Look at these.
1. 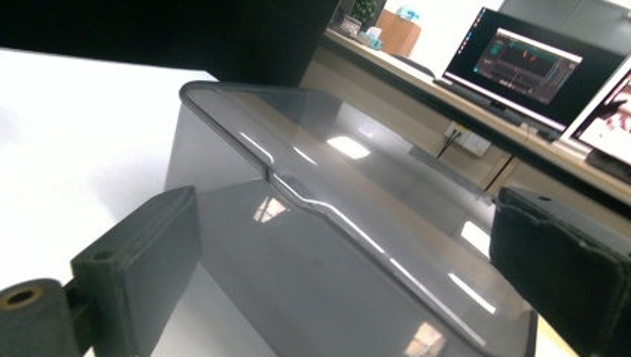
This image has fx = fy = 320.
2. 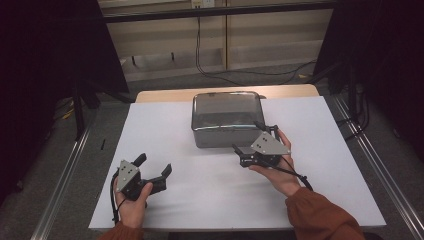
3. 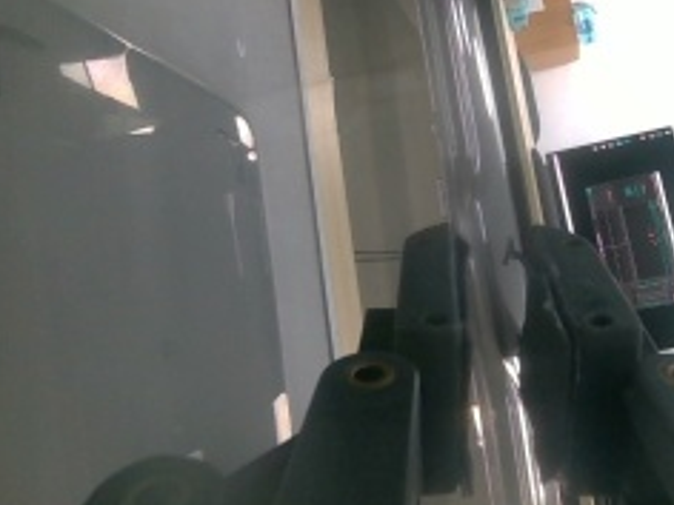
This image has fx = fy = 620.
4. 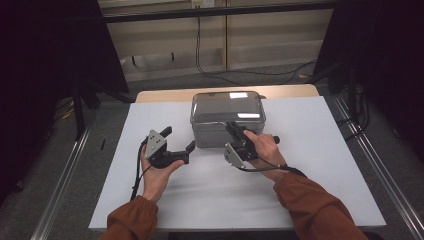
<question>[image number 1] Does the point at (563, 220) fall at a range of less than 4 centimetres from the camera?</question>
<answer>No</answer>
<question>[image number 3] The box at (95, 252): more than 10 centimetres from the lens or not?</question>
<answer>Yes</answer>
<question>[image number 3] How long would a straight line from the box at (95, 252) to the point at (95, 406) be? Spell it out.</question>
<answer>Five centimetres</answer>
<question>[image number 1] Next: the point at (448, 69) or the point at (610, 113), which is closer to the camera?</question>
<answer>The point at (610, 113)</answer>
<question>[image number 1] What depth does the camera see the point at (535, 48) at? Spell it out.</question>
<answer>One hundred forty-two centimetres</answer>
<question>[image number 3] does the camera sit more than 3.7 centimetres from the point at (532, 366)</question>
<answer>Yes</answer>
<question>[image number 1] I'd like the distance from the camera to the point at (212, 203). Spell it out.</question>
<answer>Twenty centimetres</answer>
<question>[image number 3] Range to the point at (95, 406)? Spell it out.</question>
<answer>Twenty centimetres</answer>
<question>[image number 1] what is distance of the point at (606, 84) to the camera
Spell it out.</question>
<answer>One hundred twenty-nine centimetres</answer>
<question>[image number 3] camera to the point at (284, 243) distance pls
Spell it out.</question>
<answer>Thirty-two centimetres</answer>
